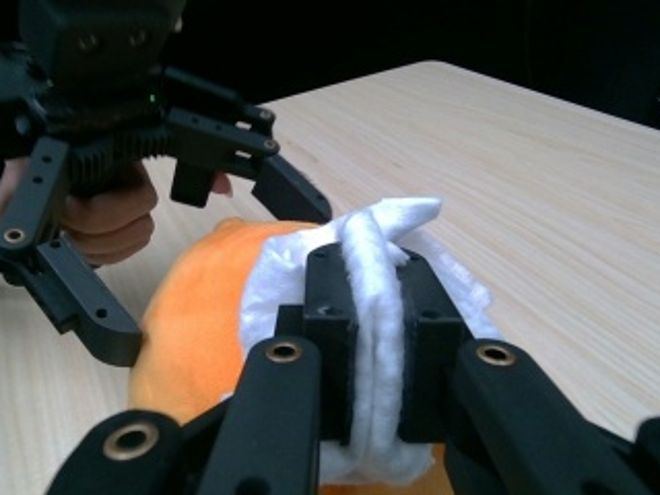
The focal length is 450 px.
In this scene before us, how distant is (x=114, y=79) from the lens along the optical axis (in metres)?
0.184

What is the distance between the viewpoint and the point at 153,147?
191mm

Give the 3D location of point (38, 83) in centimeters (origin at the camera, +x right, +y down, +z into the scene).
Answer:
(-10.8, -6.1, 16.1)

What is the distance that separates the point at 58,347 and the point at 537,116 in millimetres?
502

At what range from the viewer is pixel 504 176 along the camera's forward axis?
403 mm

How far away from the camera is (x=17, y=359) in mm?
258

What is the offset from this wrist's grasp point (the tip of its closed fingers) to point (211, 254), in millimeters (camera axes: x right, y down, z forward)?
(-43, -4, 27)

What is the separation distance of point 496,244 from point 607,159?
18.3 cm

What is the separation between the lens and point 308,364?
6.6 cm

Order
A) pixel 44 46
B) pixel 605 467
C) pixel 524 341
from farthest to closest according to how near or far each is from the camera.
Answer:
1. pixel 524 341
2. pixel 44 46
3. pixel 605 467

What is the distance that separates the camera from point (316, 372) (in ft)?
0.211

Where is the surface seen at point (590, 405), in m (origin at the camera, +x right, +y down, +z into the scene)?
(0.130, 0.078, 0.225)

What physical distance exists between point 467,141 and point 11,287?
0.417 metres

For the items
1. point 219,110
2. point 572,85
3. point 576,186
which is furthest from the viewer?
point 572,85

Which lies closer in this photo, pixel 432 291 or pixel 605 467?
pixel 605 467

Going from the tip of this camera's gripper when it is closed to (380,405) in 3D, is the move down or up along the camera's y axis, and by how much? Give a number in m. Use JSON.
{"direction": "down", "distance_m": 0.021}

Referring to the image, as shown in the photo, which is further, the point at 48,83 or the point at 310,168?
the point at 310,168

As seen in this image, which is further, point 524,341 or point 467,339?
point 524,341

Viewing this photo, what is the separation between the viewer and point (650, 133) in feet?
1.507

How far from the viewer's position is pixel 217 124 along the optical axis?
202 millimetres

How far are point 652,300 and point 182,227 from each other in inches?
12.99

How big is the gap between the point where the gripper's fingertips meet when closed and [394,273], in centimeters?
2.4

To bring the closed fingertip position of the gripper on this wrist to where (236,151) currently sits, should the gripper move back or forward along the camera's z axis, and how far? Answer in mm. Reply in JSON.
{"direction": "forward", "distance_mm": 99}

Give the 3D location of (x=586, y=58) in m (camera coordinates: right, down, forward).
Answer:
(0.827, -0.609, 1.458)

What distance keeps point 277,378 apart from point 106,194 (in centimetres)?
16.4

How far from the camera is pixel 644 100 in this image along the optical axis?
4.741ft

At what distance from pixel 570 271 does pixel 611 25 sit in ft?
4.817
